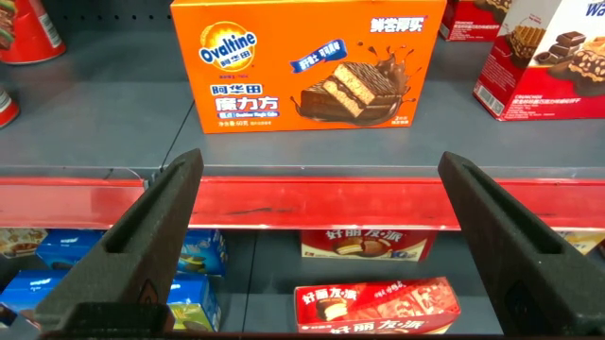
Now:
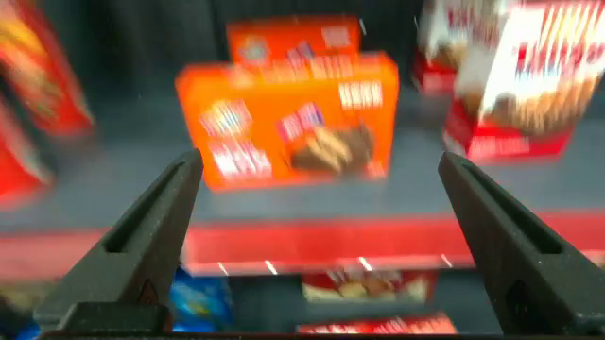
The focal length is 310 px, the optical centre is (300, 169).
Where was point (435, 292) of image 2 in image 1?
[432, 250]
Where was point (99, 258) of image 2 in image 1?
on the gripper
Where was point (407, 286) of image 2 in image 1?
[405, 246]
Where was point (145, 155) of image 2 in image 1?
[129, 92]
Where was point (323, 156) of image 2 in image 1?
[340, 98]
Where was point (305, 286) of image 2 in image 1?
[302, 243]
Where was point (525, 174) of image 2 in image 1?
[570, 132]
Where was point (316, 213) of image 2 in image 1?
[330, 166]
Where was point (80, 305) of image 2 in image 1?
on the gripper
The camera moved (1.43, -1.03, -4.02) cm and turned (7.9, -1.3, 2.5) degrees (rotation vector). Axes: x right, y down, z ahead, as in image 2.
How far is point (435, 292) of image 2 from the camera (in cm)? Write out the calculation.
In image 1: (432, 250)
Lens distortion: small
Without the rotation = (432, 250) rotated by (-7.9, 1.3, -2.5) degrees = (451, 292)
Disparity in x = 451 − 435 = 16 px
Pixels from centre = 451 − 300 = 151 px
Depth = (focal length × move right − pixels from centre × move ahead) / disparity = (310 × 1.43 − 151 × (-4.02)) / 16 = (443.3 − (-607.02)) / 16 = 1050.32 / 16 = 65.6 cm
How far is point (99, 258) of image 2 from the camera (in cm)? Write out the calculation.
In image 1: it moves with the camera, so can't triangulate
Depth by eye ≈ 7.2 cm
